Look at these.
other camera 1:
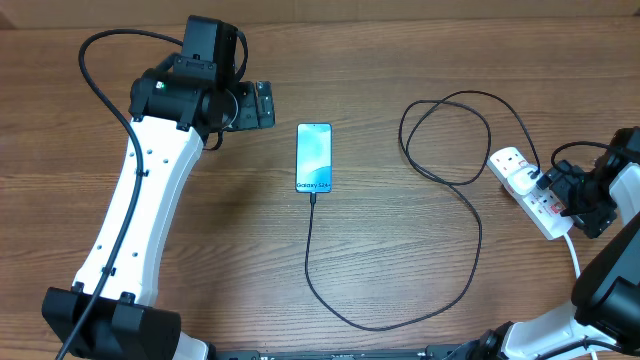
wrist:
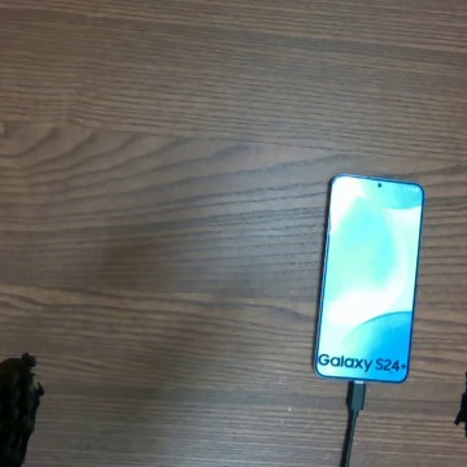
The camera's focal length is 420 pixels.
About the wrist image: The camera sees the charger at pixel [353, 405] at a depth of 32.5 cm.
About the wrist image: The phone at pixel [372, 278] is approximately 7.4 cm in width.
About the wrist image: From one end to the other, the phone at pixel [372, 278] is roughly 15.6 cm.
